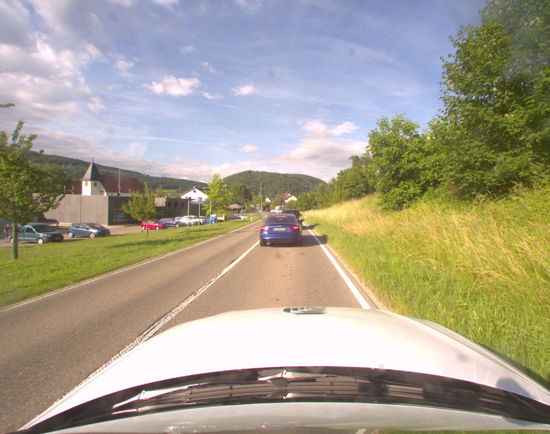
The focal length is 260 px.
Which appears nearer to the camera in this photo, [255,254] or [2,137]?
[255,254]

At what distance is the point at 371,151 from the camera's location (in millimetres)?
16010

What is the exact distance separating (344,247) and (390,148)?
7.91 metres

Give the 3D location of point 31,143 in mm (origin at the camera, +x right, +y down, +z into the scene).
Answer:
(-10829, -3268, 12766)

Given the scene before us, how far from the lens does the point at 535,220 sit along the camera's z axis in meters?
5.73

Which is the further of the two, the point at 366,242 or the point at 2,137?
the point at 2,137

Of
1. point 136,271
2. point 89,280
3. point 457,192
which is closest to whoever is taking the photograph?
point 89,280

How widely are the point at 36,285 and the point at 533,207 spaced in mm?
12274

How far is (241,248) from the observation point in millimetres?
10828

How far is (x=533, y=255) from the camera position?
12.8 feet

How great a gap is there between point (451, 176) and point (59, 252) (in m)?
18.7

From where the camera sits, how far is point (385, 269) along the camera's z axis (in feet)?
18.8

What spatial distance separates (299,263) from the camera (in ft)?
24.7

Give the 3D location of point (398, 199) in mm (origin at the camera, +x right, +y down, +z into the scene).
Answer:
(7598, -1043, 15148)

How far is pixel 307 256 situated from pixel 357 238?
3.43m

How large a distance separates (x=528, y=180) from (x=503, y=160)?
3.48 ft

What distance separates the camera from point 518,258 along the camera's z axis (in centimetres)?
442

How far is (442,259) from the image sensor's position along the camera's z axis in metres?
5.80

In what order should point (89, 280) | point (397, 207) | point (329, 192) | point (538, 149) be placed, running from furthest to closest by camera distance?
point (329, 192) > point (397, 207) > point (538, 149) > point (89, 280)

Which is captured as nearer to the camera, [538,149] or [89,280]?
[89,280]

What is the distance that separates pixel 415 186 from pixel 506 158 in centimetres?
753

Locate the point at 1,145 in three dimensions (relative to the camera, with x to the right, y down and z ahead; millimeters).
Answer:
(-11018, -2877, 11681)

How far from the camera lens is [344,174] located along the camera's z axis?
164 feet
